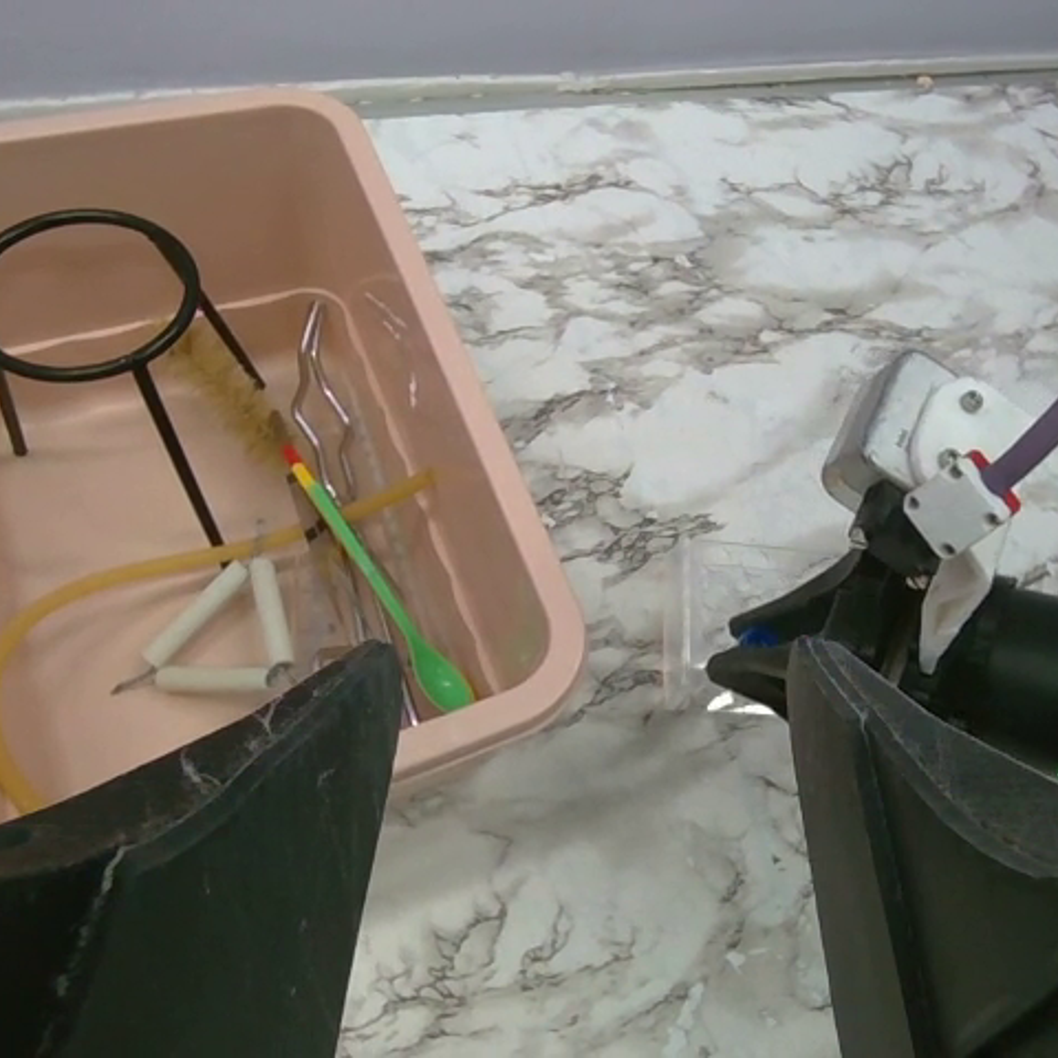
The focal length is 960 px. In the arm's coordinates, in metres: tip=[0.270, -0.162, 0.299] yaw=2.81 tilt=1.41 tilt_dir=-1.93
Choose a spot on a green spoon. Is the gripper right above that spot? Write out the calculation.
Green spoon: pixel (439, 677)
Going straight down, the gripper lands at: (494, 936)
Error right in the image ≈ -0.032 m
Error up in the image ≈ 0.100 m
Image right, in the arm's axes = (cos(yaw), sin(yaw)) = (cos(2.81), sin(2.81)) = (-0.946, 0.326)
Image up, in the arm's axes = (-sin(yaw), cos(yaw)) = (-0.326, -0.946)
Move = error right · image right + error up · image up = -0.032 · (-0.946, 0.326) + 0.100 · (-0.326, -0.946) = (-0.002, -0.105) m
Goal = tip + move = (0.270, -0.162) + (-0.002, -0.105) = (0.268, -0.267) m
Length of the move = √((-0.002)² + (-0.105)²) = 0.105 m
Lined up (within 0.02 m)? 0.105 ≥ 0.02, so no
